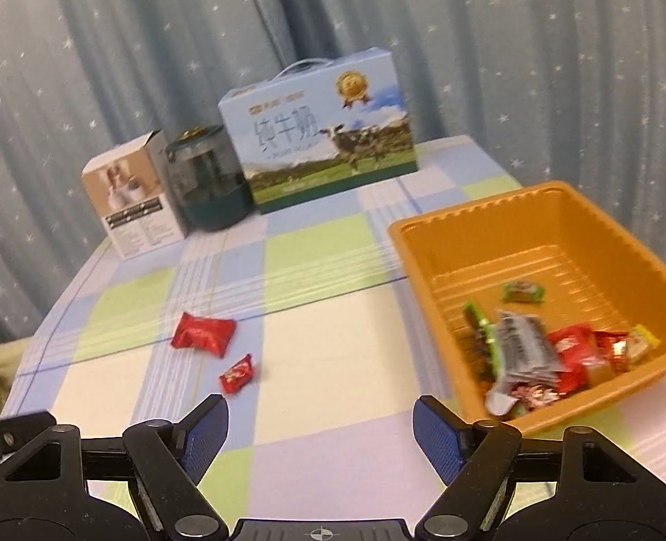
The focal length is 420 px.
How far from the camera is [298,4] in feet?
2.397

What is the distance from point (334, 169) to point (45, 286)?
0.905 m

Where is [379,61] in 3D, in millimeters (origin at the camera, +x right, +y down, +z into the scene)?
(70, -315, 587)

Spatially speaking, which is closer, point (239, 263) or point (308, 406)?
point (308, 406)

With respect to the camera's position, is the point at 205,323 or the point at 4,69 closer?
the point at 205,323

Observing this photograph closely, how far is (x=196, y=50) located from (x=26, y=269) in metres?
0.768

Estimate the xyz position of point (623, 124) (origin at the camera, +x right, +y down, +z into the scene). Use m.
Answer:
(0.746, -0.391, 0.869)

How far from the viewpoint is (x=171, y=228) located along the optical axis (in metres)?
0.701

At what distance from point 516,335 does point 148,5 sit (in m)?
0.893

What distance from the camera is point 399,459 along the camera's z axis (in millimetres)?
292

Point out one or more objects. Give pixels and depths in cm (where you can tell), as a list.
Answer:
- white carton (135,210): 67.4 cm
- orange tray (573,210): 40.2 cm
- small red candy (238,373): 39.3 cm
- dark glass jar (209,181)
- blue milk box (322,136): 64.4 cm
- larger red packet (203,334): 44.2 cm

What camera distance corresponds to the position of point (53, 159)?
81.7 centimetres

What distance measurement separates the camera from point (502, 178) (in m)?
0.597

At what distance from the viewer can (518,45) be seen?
2.419 feet

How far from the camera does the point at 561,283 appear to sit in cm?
39.4

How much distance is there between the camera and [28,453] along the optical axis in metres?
0.066

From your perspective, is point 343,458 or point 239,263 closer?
point 343,458

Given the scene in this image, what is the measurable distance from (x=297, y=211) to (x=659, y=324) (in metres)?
0.534
